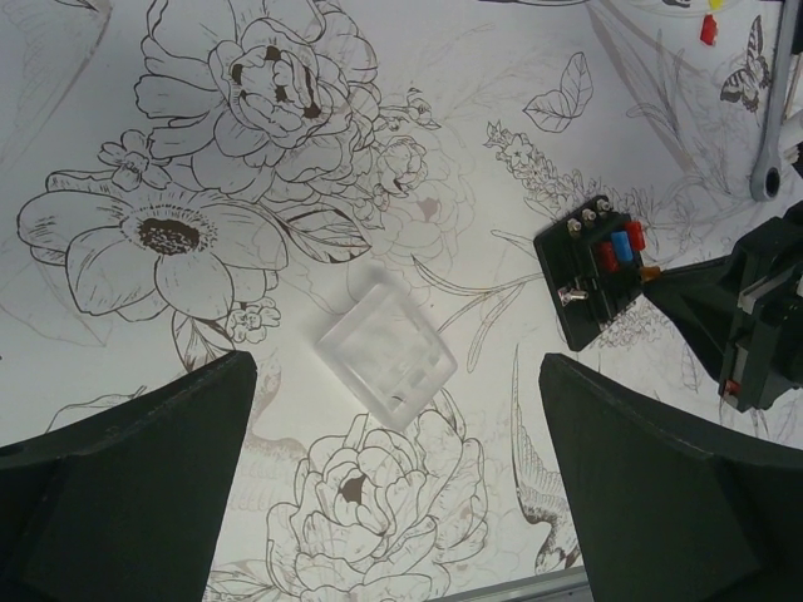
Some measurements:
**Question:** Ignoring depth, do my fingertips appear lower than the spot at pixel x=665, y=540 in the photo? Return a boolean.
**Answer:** False

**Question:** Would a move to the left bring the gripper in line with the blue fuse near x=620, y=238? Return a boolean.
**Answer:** False

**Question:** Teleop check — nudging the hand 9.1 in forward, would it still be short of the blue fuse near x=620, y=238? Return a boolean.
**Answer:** False

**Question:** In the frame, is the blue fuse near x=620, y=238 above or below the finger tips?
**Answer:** Above

